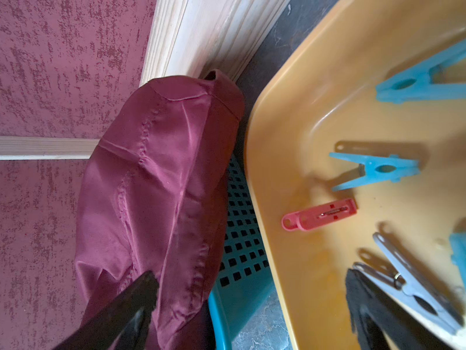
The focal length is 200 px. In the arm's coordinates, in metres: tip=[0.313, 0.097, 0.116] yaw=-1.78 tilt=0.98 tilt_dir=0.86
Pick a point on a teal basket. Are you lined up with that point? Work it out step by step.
Teal basket: at (243, 287)
Going straight down, the gripper lands at: (351, 236)
Offset right in the picture ≈ -0.053 m
Offset up in the picture ≈ -0.041 m
Picture right, in the arm's axes = (cos(yaw), sin(yaw)) = (cos(-1.78), sin(-1.78)) = (-0.208, -0.978)
Picture up, in the arm's axes = (-sin(yaw), cos(yaw)) = (0.978, -0.208)
Move = offset right * picture right + offset up * picture up = -0.053 * (-0.208, -0.978) + (-0.041) * (0.978, -0.208) = (-0.029, 0.060) m
Goal = tip + move = (0.313, 0.097) + (-0.029, 0.060) = (0.284, 0.157) m
Distance to move = sqrt((-0.029)^2 + 0.060^2) = 0.067 m
Lined up (within 0.02 m)? 0.067 >= 0.02, so no
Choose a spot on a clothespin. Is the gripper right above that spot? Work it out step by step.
Clothespin: at (410, 85)
Going straight down, the gripper lands at: (351, 236)
Offset right in the picture ≈ 0.035 m
Offset up in the picture ≈ 0.098 m
Picture right, in the arm's axes = (cos(yaw), sin(yaw)) = (cos(-1.78), sin(-1.78)) = (-0.208, -0.978)
Picture up, in the arm's axes = (-sin(yaw), cos(yaw)) = (0.978, -0.208)
Move = offset right * picture right + offset up * picture up = 0.035 * (-0.208, -0.978) + 0.098 * (0.978, -0.208) = (0.089, -0.055) m
Goal = tip + move = (0.313, 0.097) + (0.089, -0.055) = (0.402, 0.042) m
Distance to move = sqrt(0.089^2 + (-0.055)^2) = 0.105 m
Lined up (within 0.02 m)? 0.105 >= 0.02, so no
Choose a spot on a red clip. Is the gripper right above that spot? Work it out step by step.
Red clip: at (307, 219)
Going straight down, the gripper lands at: (351, 236)
Offset right in the picture ≈ -0.006 m
Offset up in the picture ≈ 0.019 m
Picture right, in the arm's axes = (cos(yaw), sin(yaw)) = (cos(-1.78), sin(-1.78)) = (-0.208, -0.978)
Picture up, in the arm's axes = (-sin(yaw), cos(yaw)) = (0.978, -0.208)
Move = offset right * picture right + offset up * picture up = -0.006 * (-0.208, -0.978) + 0.019 * (0.978, -0.208) = (0.020, 0.002) m
Goal = tip + move = (0.313, 0.097) + (0.020, 0.002) = (0.333, 0.099) m
Distance to move = sqrt(0.020^2 + 0.002^2) = 0.02010 m
Lined up (within 0.02 m)? 0.02010 >= 0.02, so no
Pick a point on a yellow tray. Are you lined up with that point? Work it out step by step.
Yellow tray: at (319, 113)
Going straight down, the gripper lands at: (351, 236)
Offset right in the picture ≈ -0.024 m
Offset up in the picture ≈ 0.092 m
Picture right, in the arm's axes = (cos(yaw), sin(yaw)) = (cos(-1.78), sin(-1.78)) = (-0.208, -0.978)
Picture up, in the arm's axes = (-sin(yaw), cos(yaw)) = (0.978, -0.208)
Move = offset right * picture right + offset up * picture up = -0.024 * (-0.208, -0.978) + 0.092 * (0.978, -0.208) = (0.095, 0.004) m
Goal = tip + move = (0.313, 0.097) + (0.095, 0.004) = (0.408, 0.101) m
Distance to move = sqrt(0.095^2 + 0.004^2) = 0.095 m
Lined up (within 0.02 m)? 0.095 >= 0.02, so no
